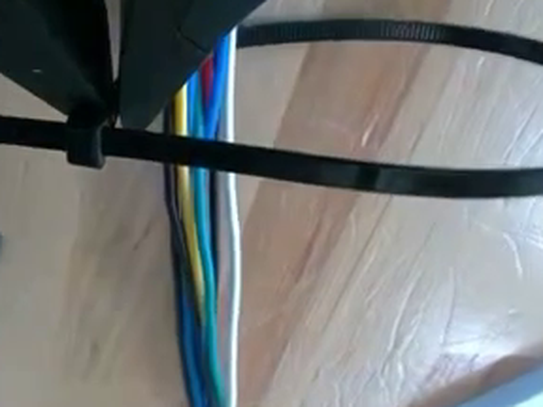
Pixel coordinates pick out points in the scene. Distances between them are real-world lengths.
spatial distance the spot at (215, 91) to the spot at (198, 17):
6.9 cm
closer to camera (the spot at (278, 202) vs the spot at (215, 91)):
the spot at (215, 91)
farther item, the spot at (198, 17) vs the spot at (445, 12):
the spot at (445, 12)
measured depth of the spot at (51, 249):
14.8 cm
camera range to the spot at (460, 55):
15.3 cm
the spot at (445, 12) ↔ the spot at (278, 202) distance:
5.9 cm
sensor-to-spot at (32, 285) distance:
15.2 cm
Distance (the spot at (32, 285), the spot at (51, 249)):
1.3 cm
